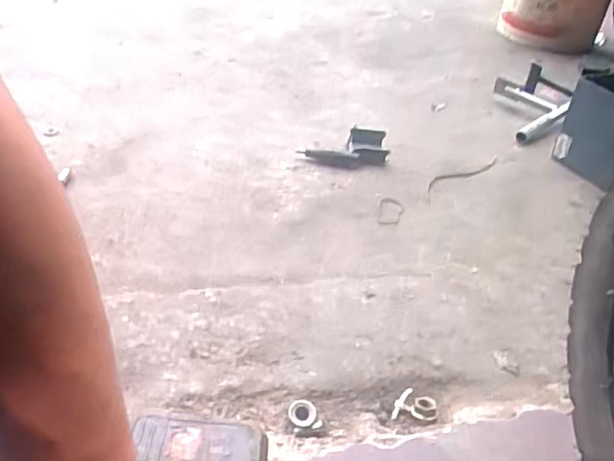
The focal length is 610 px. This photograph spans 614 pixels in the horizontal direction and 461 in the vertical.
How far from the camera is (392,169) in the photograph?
1045mm

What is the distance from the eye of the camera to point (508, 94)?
1277 millimetres

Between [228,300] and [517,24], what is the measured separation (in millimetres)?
1216

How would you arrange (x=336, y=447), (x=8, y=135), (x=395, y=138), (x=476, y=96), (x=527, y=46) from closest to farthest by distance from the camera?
(x=8, y=135) → (x=336, y=447) → (x=395, y=138) → (x=476, y=96) → (x=527, y=46)

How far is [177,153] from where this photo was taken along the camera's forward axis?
1054 mm

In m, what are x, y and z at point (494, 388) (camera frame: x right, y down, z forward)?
(0.195, 0.164, 0.637)

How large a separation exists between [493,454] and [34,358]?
44.3 centimetres

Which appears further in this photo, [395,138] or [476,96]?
[476,96]

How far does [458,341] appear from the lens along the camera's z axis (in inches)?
26.92

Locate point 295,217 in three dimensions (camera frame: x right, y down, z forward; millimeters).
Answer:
(-18, -20, 947)

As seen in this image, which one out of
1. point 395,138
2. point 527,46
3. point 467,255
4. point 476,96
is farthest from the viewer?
point 527,46

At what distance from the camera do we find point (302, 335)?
2.259 ft

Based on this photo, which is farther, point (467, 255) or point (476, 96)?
point (476, 96)

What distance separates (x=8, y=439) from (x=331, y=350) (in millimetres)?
453

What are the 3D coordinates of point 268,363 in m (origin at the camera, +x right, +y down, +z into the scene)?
(-0.041, 0.141, 0.653)

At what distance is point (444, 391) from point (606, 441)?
0.621 ft

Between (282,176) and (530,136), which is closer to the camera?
(282,176)

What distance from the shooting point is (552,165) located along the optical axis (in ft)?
3.63

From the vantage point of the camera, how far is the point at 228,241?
88.9 cm

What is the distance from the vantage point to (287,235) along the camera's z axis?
2.942 feet

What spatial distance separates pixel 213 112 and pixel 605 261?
2.854ft

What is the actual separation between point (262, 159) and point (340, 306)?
1.433 ft

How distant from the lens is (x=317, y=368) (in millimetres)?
648
